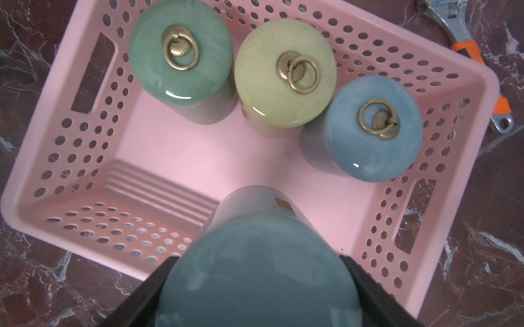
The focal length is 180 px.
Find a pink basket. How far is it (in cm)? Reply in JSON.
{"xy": [126, 215], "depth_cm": 20.7}
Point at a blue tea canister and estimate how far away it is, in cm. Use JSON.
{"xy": [363, 140], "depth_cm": 13.8}
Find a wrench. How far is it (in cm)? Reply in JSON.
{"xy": [446, 11], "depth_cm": 22.7}
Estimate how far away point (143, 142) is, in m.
0.22
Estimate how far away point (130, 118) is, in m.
0.22
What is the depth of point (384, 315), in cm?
6.1
